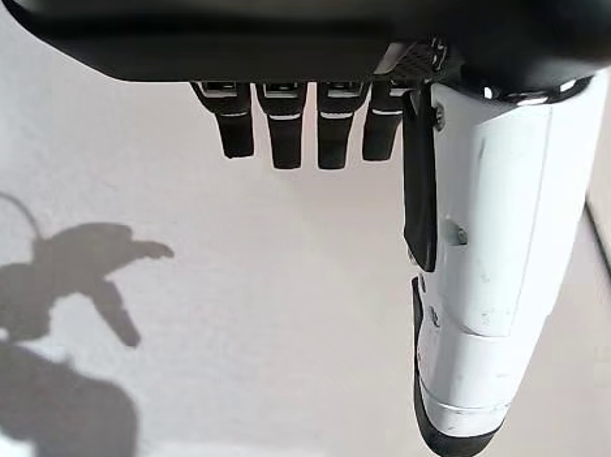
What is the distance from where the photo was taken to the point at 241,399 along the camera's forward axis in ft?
2.059

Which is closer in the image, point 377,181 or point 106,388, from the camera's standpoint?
point 106,388

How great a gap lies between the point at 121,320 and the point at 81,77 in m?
0.339

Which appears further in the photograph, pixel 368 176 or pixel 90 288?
pixel 368 176

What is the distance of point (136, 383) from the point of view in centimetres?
55.1

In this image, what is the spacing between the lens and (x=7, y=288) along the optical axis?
0.490 metres

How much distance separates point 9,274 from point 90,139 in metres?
0.195

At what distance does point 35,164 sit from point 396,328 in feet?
2.187

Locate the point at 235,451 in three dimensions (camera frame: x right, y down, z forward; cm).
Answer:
(-9.6, 30.4, 60.8)

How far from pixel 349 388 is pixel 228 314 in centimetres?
26.3

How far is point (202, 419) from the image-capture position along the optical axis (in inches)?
23.26

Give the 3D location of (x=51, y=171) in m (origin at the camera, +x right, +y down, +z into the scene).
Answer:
(-0.322, -0.073, 0.539)

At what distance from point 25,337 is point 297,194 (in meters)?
0.446

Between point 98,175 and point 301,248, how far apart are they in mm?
340

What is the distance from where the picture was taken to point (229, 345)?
0.634 metres

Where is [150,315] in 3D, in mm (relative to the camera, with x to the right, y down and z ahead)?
(-205, 115, 576)

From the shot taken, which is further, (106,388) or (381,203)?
(381,203)

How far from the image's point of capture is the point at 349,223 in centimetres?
82.9

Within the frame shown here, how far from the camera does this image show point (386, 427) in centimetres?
77.9

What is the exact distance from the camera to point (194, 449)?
578 millimetres

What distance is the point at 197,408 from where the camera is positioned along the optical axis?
59.0 centimetres
